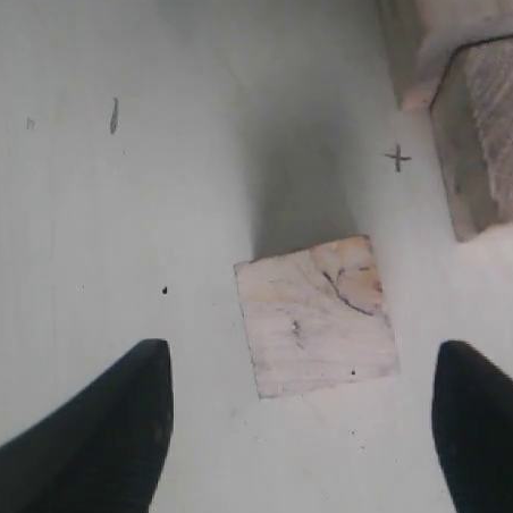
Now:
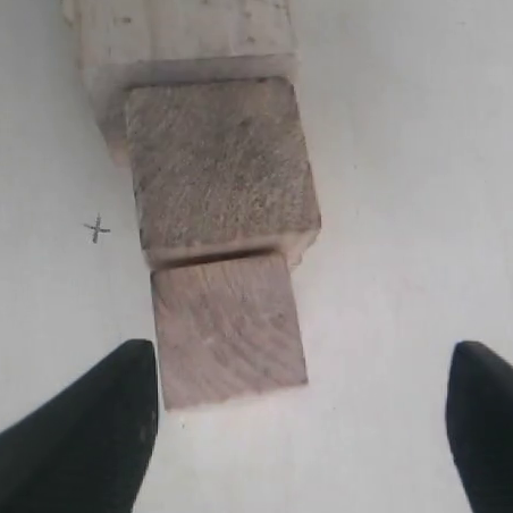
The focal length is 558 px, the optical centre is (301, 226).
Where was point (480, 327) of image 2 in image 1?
out of view
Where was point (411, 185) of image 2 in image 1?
out of view
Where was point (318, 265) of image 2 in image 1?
out of view
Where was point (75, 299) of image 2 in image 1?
[387, 221]
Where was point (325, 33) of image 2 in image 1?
out of view
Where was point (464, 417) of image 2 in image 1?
on the gripper
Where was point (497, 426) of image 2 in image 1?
on the gripper
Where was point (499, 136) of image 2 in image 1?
out of view
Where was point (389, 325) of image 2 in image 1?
out of view
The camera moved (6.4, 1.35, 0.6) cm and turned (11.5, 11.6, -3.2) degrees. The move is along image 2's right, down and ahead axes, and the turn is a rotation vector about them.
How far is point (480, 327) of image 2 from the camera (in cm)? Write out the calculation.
Match in image 1: out of view, so can't triangulate
Depth ≈ 19.9 cm
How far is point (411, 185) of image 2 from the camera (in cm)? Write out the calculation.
Match in image 1: out of view, so can't triangulate
Depth ≈ 21.2 cm
